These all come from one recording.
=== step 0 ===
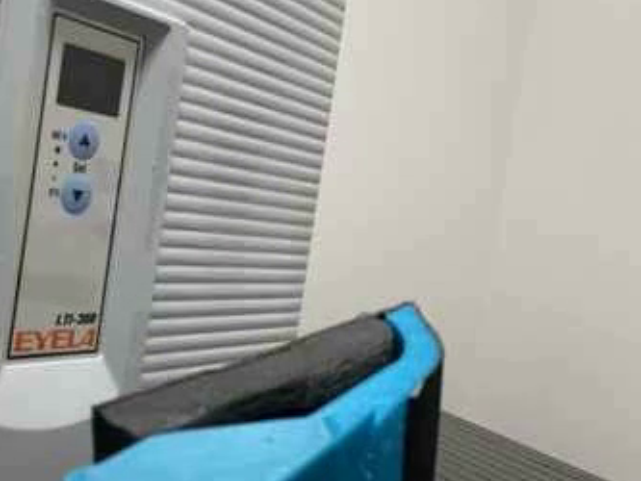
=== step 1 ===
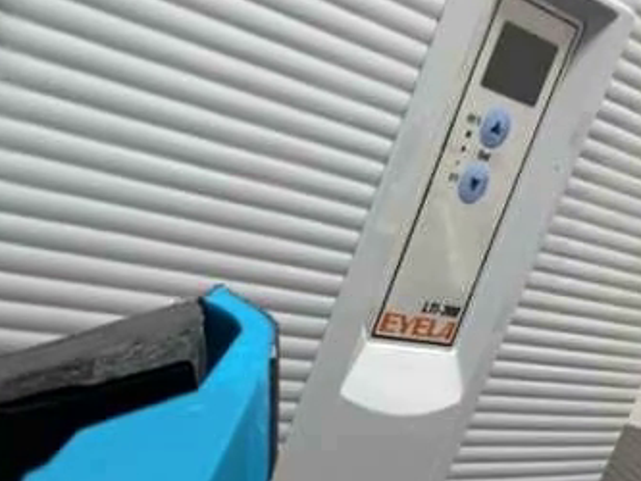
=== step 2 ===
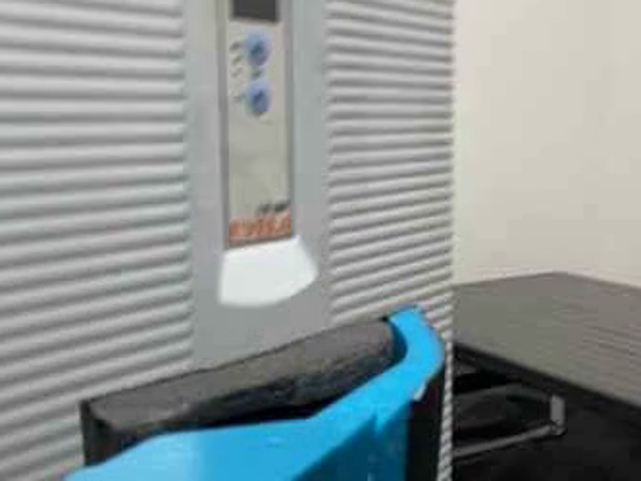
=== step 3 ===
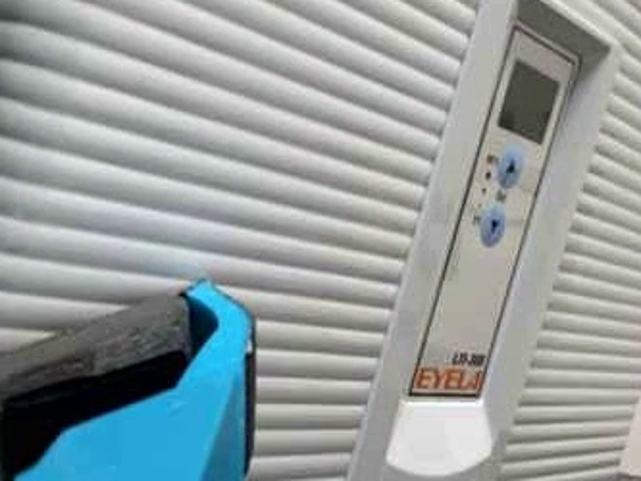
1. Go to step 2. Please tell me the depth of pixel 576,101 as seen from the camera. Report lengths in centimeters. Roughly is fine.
101 cm
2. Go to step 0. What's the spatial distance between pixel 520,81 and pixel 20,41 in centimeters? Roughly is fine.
86 cm
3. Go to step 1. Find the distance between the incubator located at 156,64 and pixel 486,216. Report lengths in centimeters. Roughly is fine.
13 cm
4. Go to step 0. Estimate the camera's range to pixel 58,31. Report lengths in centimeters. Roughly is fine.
27 cm
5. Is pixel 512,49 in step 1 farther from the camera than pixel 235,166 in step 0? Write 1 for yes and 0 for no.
0
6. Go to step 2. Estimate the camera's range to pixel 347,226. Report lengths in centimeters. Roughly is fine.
38 cm
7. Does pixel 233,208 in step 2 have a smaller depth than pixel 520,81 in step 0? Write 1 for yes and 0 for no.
1
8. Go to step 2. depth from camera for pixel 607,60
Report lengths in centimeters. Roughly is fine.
103 cm
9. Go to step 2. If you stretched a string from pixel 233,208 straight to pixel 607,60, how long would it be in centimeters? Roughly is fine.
82 cm
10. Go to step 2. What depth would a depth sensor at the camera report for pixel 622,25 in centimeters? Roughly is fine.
104 cm
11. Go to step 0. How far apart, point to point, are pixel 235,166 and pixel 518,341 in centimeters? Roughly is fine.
74 cm
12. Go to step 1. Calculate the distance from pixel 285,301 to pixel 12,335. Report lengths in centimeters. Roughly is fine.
8 cm
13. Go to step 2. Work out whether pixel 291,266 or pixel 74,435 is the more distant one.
Pixel 291,266
